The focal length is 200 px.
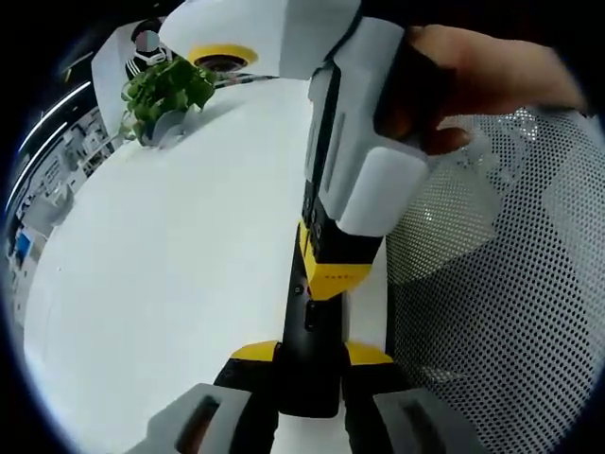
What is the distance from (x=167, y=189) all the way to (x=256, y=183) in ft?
0.480

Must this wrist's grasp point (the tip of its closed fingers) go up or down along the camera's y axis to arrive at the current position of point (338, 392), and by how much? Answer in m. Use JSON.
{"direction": "down", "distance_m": 0.030}

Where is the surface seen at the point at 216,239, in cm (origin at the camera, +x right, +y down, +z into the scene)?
(-9.3, 0.0, 17.8)

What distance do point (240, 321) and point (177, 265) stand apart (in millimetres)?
89

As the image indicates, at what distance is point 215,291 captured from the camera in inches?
5.83

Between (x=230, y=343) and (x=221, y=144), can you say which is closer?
(x=230, y=343)

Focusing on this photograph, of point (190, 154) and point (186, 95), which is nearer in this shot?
point (190, 154)

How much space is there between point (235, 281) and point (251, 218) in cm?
6.6

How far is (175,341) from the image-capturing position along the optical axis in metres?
0.121

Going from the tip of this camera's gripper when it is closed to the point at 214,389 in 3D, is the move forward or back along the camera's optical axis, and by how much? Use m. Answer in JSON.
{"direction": "back", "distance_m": 0.070}

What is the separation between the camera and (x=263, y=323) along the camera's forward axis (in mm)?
135

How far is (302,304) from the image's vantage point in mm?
118

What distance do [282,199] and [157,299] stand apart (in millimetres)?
165

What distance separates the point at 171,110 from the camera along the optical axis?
0.351 m

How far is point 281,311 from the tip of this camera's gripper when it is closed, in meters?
0.026

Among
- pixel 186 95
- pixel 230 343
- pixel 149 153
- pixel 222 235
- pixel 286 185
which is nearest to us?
pixel 230 343

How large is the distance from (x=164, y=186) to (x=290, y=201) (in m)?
0.209

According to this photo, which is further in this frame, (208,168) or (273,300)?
(208,168)

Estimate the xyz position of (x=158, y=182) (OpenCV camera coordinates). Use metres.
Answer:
(-0.250, -0.094, 0.245)

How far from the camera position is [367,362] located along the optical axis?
0.080 meters

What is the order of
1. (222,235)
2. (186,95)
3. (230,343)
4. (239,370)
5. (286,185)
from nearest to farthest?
(239,370), (230,343), (222,235), (286,185), (186,95)

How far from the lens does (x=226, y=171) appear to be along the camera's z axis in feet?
0.789

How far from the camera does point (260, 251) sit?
0.558 feet

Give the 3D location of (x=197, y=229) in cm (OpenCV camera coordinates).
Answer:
(-12.1, -1.1, 18.6)

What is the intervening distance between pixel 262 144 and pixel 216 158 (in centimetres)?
7.6

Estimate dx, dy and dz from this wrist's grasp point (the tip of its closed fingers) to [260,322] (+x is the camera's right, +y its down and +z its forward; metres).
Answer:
(-0.035, 0.010, 0.011)

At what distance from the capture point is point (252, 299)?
0.477ft
